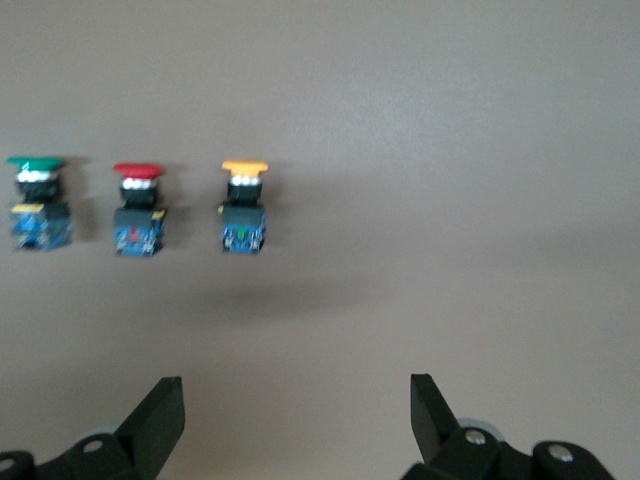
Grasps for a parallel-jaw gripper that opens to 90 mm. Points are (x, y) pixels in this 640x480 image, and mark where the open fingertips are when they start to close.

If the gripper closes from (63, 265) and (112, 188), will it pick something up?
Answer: No

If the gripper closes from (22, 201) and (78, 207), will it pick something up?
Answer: Yes

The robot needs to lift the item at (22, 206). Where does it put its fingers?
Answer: [[12, 186], [92, 237]]

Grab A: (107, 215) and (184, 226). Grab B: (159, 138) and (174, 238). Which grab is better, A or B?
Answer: A

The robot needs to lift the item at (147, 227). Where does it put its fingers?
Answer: [[115, 206], [176, 211]]

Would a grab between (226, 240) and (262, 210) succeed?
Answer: No

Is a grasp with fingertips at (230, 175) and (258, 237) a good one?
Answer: No

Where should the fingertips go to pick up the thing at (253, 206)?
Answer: [[210, 203], [278, 209]]

